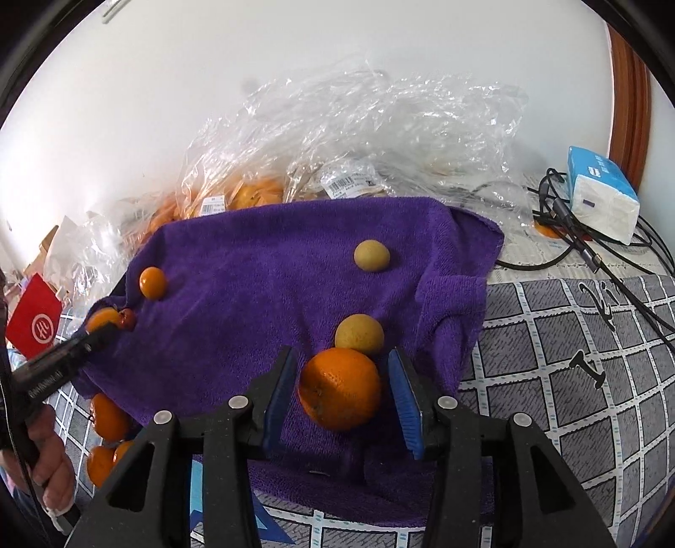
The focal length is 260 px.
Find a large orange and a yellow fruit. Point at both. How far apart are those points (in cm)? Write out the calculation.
Large orange: at (340, 388), depth ≈ 10.5 cm
Yellow fruit: at (360, 334), depth ≈ 13.4 cm
Gap across the image ≈ 2.1 cm
Depth gap = 13.4 − 10.5 = 2.9 cm
Straight-line distance = √(gap across the image² + depth gap²) = √(2.1² + 2.9²) = 3.6 cm
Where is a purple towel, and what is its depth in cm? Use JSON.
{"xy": [262, 295], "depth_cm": 19.8}
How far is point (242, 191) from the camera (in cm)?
28.1
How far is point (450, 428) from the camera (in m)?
0.064
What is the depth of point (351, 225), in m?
0.211
